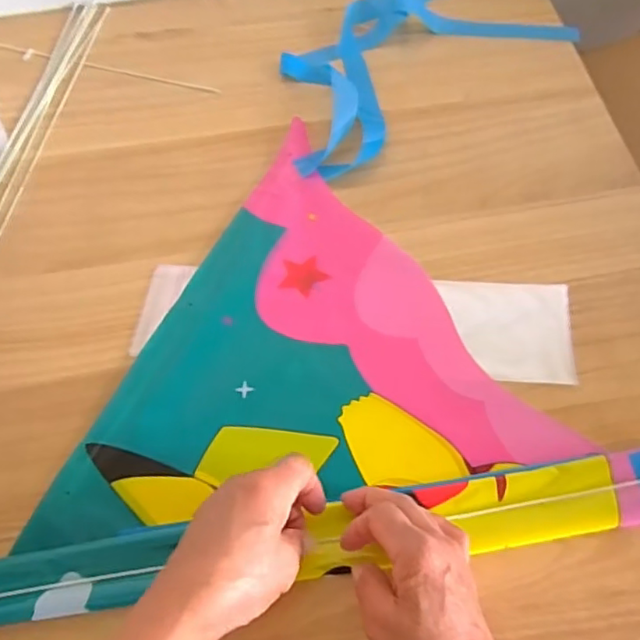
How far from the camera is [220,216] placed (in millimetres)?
572

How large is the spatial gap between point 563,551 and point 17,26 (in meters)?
0.802

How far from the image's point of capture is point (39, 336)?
513mm

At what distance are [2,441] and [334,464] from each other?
0.839 ft

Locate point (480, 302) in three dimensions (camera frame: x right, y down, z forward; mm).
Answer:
(135, -14, 487)

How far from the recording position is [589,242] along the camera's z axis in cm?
50.6

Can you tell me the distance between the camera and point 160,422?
0.456 meters

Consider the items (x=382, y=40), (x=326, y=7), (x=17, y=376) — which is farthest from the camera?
(x=326, y=7)

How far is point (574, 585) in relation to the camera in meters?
0.376

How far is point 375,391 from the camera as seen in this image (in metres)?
0.457

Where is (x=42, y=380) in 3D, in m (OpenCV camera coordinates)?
(-0.221, 0.048, 0.493)

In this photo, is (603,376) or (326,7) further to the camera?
(326,7)

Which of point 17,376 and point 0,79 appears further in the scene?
point 0,79

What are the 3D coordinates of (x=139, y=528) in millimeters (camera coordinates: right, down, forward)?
(-124, 145, 423)

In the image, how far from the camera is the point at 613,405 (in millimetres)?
435

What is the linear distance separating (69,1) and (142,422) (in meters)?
0.568

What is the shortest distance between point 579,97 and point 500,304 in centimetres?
27.9

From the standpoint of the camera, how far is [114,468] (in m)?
0.446

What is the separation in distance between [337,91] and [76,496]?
43.2 cm

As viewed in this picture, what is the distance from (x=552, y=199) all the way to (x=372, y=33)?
0.289 meters

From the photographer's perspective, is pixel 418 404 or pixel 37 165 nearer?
pixel 418 404

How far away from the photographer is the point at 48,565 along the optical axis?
0.413 meters

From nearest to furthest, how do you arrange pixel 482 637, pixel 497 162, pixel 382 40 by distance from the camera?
pixel 482 637
pixel 497 162
pixel 382 40
